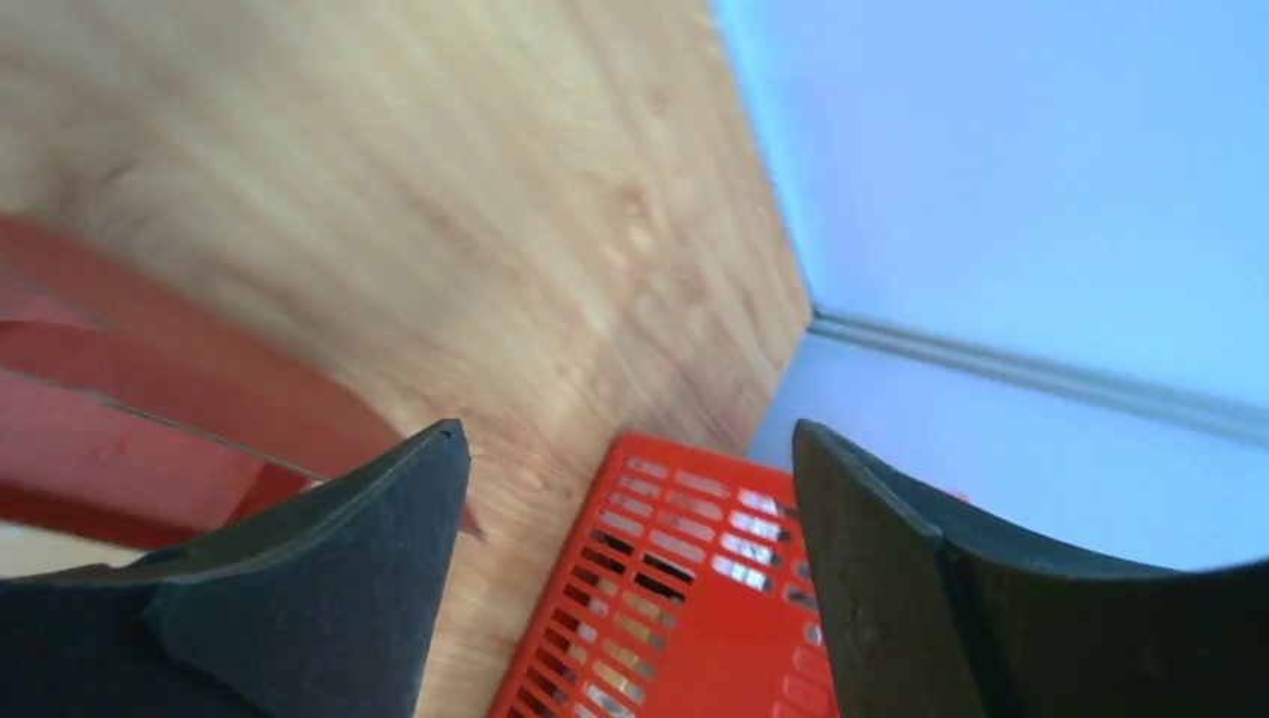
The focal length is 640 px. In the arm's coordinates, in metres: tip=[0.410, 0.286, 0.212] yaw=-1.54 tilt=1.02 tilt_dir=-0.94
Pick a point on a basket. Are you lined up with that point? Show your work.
Basket: at (675, 617)
Where the gripper would land if lowered straight down: (238, 302)
Offset right in the image: about 0.168 m
Offset up in the image: about -0.231 m
Image right, in the arm's axes = (cos(yaw), sin(yaw)) = (cos(-1.54), sin(-1.54)) = (0.031, -1.000)
Image up, in the arm's axes = (-sin(yaw), cos(yaw)) = (1.000, 0.031)
Move = offset right * image right + offset up * image up = 0.168 * (0.031, -1.000) + (-0.231) * (1.000, 0.031) = (-0.226, -0.175) m
Goal = tip + move = (0.410, 0.286) + (-0.226, -0.175) = (0.184, 0.111) m
Distance to move = sqrt((-0.226)^2 + (-0.175)^2) = 0.286 m
Lined up (within 0.02 m)? 0.286 >= 0.02, so no
